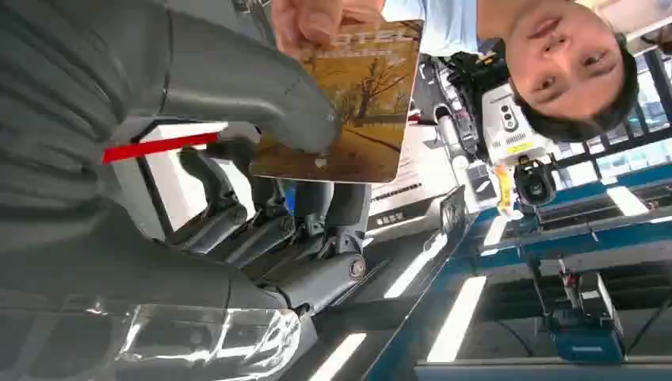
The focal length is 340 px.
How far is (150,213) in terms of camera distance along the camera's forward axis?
10.324 ft

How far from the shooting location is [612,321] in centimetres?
150.3

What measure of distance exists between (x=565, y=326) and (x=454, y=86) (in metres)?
1.31

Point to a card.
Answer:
[357, 104]

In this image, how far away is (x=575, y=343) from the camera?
5.223 ft

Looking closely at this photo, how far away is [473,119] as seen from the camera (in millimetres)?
1712

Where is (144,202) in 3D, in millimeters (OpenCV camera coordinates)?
(-1767, 83, 3144)

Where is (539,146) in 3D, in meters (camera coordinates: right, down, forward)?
(0.926, -0.212, 1.554)

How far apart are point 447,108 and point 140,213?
2834mm

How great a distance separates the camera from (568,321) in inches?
65.11

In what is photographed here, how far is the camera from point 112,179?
314.2cm

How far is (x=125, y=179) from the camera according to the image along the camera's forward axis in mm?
3130

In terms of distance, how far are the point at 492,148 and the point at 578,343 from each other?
995 millimetres

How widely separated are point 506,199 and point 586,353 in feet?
2.62

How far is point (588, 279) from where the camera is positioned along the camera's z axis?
1578 mm
